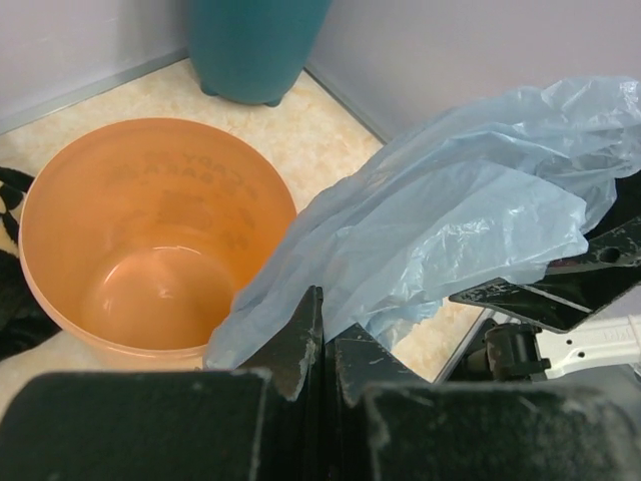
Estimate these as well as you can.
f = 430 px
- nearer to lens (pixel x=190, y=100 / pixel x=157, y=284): Pixel x=157, y=284
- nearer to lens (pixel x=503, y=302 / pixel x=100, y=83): Pixel x=503, y=302
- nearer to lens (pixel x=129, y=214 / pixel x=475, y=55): Pixel x=129, y=214
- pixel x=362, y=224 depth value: 14.2 centimetres
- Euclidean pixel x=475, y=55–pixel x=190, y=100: 49.1 centimetres
